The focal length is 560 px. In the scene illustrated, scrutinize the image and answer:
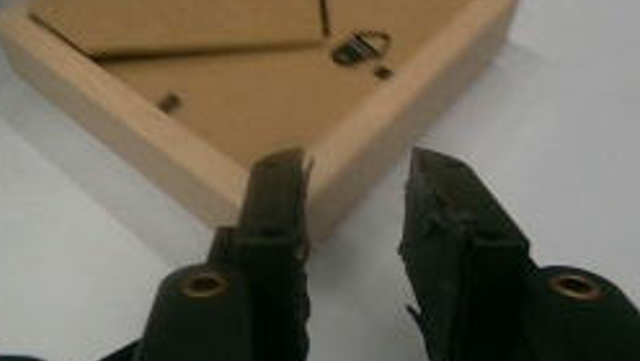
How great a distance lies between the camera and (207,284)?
73 millimetres

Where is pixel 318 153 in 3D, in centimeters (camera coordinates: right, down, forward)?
(0.0, -0.7, 13.8)

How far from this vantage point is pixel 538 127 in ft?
0.608

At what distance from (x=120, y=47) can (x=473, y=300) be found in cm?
12.9

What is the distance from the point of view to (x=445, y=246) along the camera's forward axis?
0.078 meters

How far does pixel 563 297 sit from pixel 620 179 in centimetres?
12.2

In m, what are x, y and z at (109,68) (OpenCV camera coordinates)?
(-0.061, -0.032, 0.159)

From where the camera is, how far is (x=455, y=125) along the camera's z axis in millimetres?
185

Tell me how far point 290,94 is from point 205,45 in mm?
31

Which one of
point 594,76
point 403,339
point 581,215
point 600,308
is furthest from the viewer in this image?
point 594,76

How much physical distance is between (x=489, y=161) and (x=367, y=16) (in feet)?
0.194

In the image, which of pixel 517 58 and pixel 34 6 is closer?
pixel 34 6

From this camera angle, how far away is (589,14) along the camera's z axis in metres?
0.222

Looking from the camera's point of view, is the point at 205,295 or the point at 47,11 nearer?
the point at 205,295

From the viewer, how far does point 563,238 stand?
0.160 meters

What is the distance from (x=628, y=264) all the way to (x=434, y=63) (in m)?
0.076

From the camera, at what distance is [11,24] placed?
6.56 inches

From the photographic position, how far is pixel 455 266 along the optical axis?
75mm

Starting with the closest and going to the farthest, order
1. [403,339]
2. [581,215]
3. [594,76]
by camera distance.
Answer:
1. [403,339]
2. [581,215]
3. [594,76]

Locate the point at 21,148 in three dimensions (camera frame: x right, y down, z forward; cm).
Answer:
(-9.6, -1.0, 17.7)

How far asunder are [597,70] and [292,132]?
0.404ft

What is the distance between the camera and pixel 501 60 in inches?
8.06

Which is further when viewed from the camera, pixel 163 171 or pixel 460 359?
pixel 163 171
